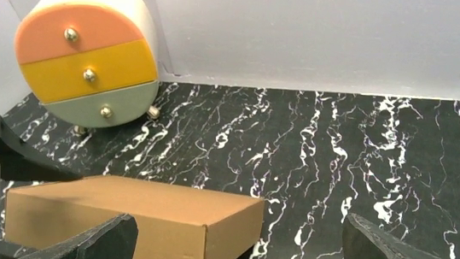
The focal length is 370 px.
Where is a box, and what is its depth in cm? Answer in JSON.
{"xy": [200, 225], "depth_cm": 34.7}
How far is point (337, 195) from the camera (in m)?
0.566
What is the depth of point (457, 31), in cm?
62.7
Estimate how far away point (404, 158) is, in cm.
60.1
